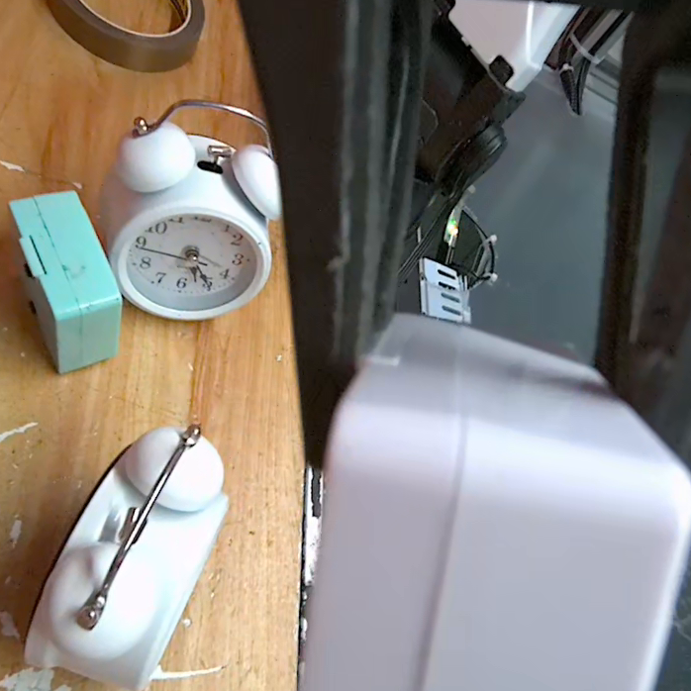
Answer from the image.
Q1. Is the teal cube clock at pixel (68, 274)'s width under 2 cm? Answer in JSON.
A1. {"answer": false}

